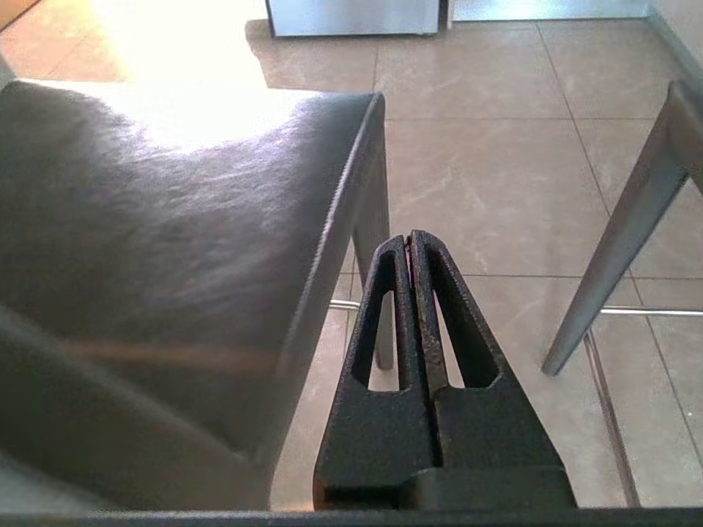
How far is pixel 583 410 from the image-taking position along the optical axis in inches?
33.30

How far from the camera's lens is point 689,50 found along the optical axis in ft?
5.21

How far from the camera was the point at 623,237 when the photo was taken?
1.816ft

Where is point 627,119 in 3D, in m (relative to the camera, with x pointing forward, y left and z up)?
(1.414, -0.857, 0.446)

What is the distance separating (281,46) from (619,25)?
4.402 ft

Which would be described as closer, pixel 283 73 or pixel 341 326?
pixel 341 326

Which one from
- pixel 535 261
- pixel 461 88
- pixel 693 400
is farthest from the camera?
pixel 461 88

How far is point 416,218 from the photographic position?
1227mm

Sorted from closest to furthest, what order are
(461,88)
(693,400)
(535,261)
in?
(693,400), (535,261), (461,88)

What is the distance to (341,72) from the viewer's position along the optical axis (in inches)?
69.92

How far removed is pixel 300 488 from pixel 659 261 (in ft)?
3.04

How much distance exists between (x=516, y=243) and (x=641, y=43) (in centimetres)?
116.9

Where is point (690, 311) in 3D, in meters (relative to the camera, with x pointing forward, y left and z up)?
(0.927, -0.695, -0.098)

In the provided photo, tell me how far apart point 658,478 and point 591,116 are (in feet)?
3.59

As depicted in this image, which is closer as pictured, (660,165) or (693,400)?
(660,165)

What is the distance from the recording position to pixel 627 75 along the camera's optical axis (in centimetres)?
157.5

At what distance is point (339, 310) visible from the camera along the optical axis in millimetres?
1054

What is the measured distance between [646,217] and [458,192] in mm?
763

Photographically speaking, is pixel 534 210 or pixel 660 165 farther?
pixel 534 210

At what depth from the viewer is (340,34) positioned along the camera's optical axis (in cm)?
187.0

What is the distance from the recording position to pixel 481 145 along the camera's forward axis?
1402 millimetres

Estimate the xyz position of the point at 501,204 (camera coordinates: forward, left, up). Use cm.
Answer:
(122.7, -39.9, 15.6)

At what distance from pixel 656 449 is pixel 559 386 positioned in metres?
0.18
